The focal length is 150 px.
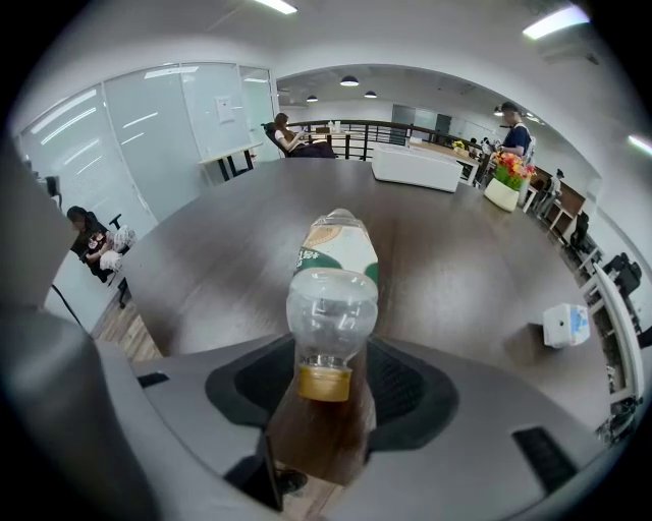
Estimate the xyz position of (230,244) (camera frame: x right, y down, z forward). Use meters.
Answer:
(-0.158, -0.029, 0.224)

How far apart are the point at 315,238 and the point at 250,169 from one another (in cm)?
275.1

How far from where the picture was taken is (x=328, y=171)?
1.576ft

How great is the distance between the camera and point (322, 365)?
0.086 metres

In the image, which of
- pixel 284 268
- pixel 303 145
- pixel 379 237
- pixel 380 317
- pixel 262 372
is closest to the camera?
pixel 262 372

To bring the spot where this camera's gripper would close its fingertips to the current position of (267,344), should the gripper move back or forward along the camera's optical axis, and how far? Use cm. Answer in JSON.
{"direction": "back", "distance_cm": 3.1}

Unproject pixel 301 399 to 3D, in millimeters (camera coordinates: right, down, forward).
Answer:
(-21, 106, 95)

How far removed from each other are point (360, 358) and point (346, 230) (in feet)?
0.369

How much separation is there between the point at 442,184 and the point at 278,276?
51.0 centimetres

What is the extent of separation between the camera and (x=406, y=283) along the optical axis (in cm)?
16.8

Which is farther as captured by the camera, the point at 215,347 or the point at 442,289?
the point at 442,289

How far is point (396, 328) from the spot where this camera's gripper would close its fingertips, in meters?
0.077

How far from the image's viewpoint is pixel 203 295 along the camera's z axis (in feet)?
0.522

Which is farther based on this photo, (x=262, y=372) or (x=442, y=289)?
(x=442, y=289)

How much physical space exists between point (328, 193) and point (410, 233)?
0.671ft

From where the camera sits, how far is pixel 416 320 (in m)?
0.137

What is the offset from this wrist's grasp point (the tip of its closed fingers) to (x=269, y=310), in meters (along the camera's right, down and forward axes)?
(-0.053, -0.004, 0.042)

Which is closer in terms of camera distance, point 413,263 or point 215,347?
point 215,347

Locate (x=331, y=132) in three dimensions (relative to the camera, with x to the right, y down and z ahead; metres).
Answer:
(0.049, -2.152, 2.108)

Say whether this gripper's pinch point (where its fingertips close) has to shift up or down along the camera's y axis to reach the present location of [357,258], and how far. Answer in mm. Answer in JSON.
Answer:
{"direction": "up", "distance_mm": 56}

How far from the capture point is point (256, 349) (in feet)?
0.220

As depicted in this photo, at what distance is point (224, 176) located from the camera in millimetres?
1884

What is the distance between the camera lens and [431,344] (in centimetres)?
12.0

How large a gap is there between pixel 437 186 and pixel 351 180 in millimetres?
261

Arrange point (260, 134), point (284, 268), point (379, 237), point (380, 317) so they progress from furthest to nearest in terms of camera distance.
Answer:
point (260, 134) → point (379, 237) → point (284, 268) → point (380, 317)

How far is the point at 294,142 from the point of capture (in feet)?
6.210
